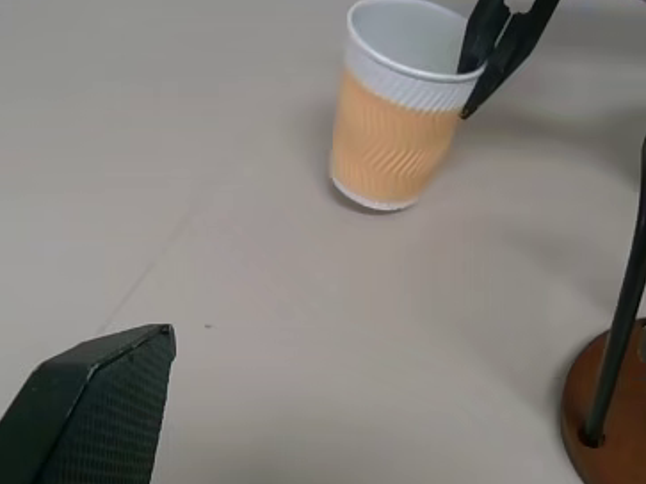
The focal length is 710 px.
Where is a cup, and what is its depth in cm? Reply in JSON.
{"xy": [406, 95], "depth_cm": 31.7}
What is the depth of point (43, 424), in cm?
6.8
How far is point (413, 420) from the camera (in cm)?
29.2
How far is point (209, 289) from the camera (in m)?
0.357
